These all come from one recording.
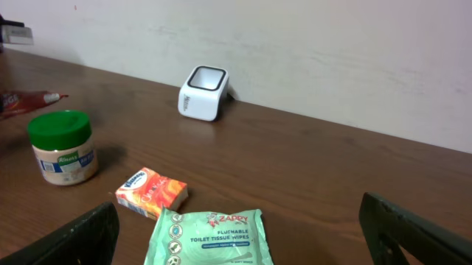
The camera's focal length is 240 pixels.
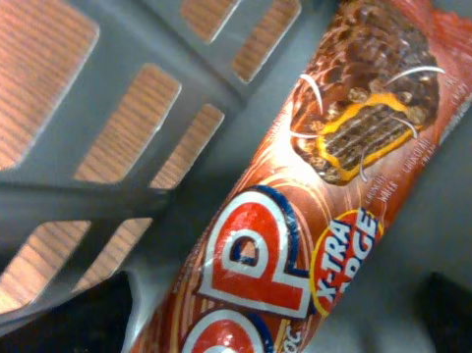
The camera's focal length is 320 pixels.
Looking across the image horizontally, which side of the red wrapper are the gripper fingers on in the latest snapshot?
left
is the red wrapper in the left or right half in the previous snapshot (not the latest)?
left
